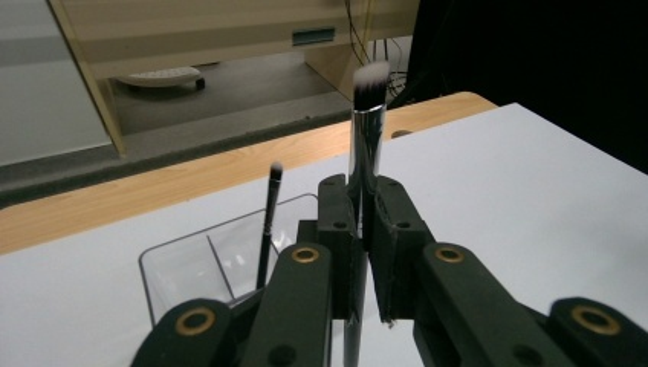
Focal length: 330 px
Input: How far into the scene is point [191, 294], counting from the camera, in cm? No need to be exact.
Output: 23 cm.
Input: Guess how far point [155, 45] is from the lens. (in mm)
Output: 1205 mm.
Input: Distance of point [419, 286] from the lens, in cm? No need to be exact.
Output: 8 cm.
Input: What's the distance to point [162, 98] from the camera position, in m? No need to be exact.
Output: 1.71 m.
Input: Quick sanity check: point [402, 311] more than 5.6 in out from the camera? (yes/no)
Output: No.
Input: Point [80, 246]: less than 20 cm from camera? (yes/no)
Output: No.
